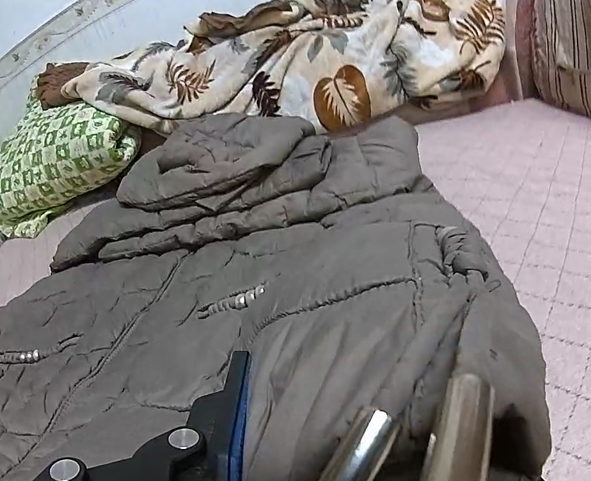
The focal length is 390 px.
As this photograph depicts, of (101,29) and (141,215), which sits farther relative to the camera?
(101,29)

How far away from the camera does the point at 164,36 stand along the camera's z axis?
3.119ft

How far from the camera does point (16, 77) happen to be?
3.272ft

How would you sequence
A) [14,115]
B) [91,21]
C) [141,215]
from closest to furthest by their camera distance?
[141,215] < [91,21] < [14,115]

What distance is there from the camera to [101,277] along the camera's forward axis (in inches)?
16.36

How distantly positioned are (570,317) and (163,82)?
0.812m

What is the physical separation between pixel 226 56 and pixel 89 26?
0.549 metres

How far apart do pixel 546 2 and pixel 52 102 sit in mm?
1148

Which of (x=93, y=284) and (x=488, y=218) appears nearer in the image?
(x=488, y=218)

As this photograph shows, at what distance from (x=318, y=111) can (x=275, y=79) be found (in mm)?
108

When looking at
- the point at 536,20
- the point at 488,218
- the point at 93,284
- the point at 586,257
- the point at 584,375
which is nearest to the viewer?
the point at 584,375

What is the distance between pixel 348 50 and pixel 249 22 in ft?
0.822

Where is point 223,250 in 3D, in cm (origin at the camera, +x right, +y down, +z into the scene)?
(-7.2, 1.0, 38.9)

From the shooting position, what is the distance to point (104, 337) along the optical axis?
0.301 meters

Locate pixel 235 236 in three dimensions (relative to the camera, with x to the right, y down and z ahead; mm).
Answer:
(-65, -4, 422)

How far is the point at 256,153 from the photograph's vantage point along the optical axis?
1.447 feet

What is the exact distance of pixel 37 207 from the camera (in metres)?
0.817

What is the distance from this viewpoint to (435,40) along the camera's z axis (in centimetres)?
68.1

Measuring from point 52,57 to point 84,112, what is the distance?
0.490 m

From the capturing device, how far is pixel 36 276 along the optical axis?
1.929 ft

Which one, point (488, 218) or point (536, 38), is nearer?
point (488, 218)

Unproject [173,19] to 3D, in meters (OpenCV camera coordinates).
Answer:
(-0.330, -0.616, 0.928)

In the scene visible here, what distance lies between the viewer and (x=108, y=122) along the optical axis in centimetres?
72.1
